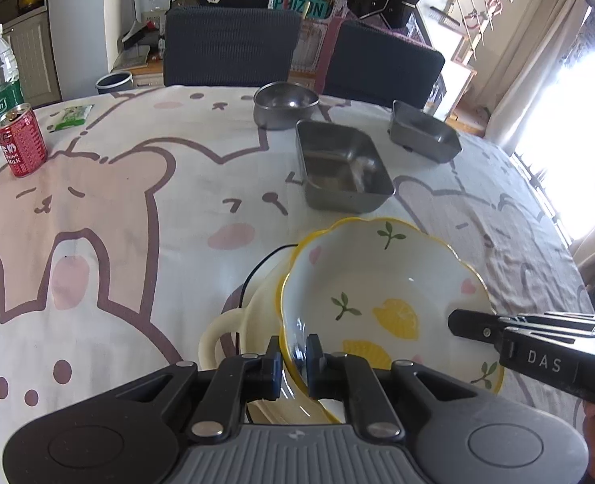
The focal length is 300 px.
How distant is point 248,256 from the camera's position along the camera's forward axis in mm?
289

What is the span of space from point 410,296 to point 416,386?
13.9 cm

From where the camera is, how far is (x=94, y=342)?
20.4 cm

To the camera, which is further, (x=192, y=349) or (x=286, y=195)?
(x=286, y=195)

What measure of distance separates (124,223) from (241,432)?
0.953 feet

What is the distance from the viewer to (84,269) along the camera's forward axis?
239 mm

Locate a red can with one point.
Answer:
(22, 145)

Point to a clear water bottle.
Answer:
[0,73]

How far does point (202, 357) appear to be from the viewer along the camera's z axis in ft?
0.513

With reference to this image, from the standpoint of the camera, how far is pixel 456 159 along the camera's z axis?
0.521m

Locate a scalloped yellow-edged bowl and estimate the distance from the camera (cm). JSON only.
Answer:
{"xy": [384, 297], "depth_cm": 20.1}

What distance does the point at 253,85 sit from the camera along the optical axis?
2.815 ft

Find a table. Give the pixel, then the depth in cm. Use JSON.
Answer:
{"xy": [128, 221], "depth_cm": 28.4}

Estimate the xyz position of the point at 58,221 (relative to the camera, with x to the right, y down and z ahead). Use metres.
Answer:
(-0.271, -0.031, 0.260)

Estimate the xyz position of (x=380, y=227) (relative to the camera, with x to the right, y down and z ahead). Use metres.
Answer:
(0.057, -0.010, 0.203)

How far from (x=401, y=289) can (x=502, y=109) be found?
9.675 feet

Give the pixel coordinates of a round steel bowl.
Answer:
(284, 105)

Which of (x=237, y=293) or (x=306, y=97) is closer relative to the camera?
(x=237, y=293)

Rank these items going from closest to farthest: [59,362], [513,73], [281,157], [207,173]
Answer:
[59,362] → [207,173] → [281,157] → [513,73]

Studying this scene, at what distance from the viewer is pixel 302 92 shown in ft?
1.488

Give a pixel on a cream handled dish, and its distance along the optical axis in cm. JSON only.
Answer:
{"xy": [220, 333], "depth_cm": 17.2}

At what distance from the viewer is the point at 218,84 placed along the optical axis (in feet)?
2.675

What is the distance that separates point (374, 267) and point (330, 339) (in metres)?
0.062
